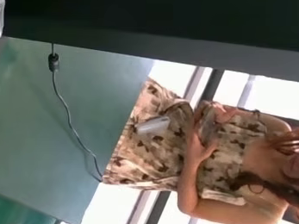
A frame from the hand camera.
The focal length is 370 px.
- farther from lens, point 294,41 or point 1,218: point 1,218
- farther from lens, point 294,17 or point 170,206: point 170,206
- farther from lens, point 152,19 or point 6,7: point 6,7
- point 187,2 camera distance: 24.7 centimetres
